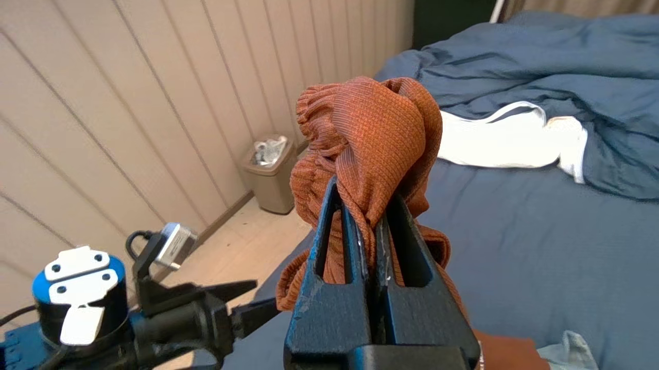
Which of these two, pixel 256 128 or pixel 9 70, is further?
pixel 256 128

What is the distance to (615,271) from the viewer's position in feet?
2.009

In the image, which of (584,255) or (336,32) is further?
(336,32)

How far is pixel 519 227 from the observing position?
70.9 centimetres

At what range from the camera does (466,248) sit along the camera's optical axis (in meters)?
0.705

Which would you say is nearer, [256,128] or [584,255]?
[584,255]

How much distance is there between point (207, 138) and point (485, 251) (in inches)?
42.18

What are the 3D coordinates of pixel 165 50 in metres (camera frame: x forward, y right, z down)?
(1.017, -0.520, -0.421)

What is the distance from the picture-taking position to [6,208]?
0.861 m

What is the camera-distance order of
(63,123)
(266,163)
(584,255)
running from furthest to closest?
(266,163)
(63,123)
(584,255)

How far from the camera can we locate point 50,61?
802mm

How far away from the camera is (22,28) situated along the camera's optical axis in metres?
0.739

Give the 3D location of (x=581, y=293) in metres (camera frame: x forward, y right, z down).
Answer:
(0.602, 0.464, 0.203)

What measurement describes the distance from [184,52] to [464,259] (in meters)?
1.036

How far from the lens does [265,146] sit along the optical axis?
142.6 cm

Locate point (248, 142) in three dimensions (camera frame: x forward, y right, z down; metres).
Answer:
(1.485, -0.375, -0.195)

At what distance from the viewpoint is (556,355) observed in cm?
51.4

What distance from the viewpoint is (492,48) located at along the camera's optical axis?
2.868 feet

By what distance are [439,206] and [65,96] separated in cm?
100.6

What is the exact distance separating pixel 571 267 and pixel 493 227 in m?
0.157

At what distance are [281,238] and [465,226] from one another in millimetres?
926

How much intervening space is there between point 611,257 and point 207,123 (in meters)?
1.270

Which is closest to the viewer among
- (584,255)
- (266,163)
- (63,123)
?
(584,255)
